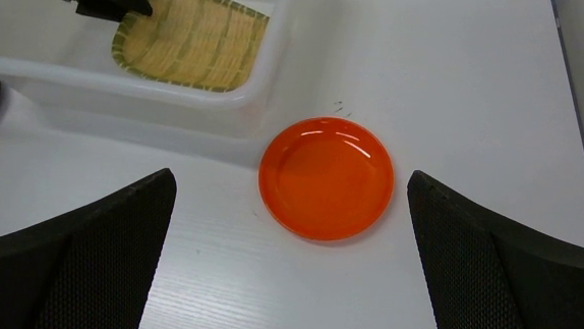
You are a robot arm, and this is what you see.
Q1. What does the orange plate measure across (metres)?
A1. 0.149 meters

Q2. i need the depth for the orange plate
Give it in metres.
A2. 0.460 meters

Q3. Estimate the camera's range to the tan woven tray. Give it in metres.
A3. 0.563 meters

